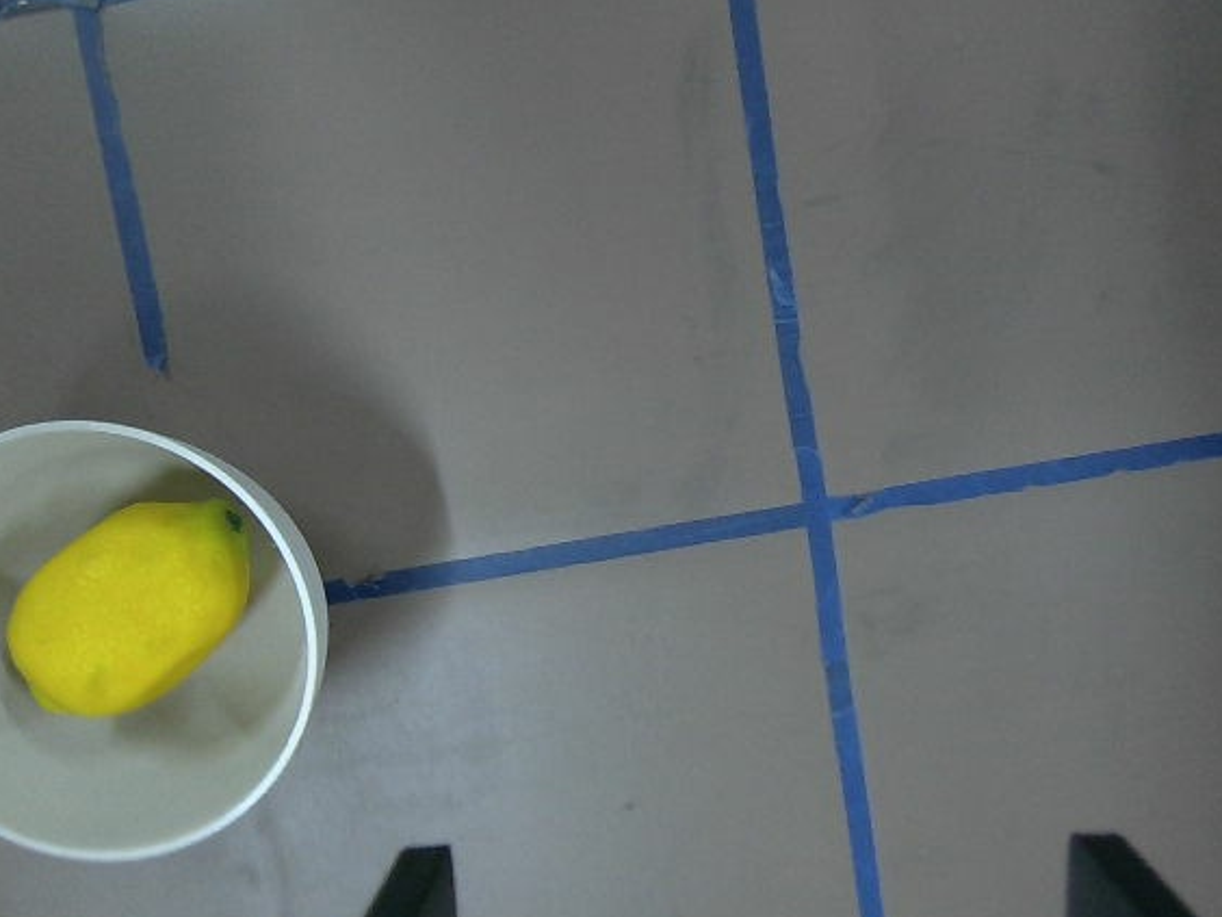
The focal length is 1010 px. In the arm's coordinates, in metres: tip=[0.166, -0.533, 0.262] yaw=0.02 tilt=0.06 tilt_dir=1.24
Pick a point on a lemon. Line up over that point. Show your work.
Lemon: pixel (124, 612)
Where the gripper would land: (698, 594)
Gap right in the picture ≈ -0.218 m
Gap up in the picture ≈ 0.007 m
Picture right, in the arm's axes = (cos(yaw), sin(yaw)) = (cos(0.02), sin(0.02)) = (1.000, 0.020)
Picture up, in the arm's axes = (-sin(yaw), cos(yaw)) = (-0.020, 1.000)
Move = gap right × picture right + gap up × picture up = -0.218 × (1.000, 0.020) + 0.007 × (-0.020, 1.000) = (-0.218, 0.003) m
Goal = tip + move = (0.166, -0.533) + (-0.218, 0.003) = (-0.052, -0.530) m
Length of the move = √((-0.218)² + 0.003²) = 0.218 m
Lined up before the move (within 0.02 m)? 0.218 ≥ 0.02, so no
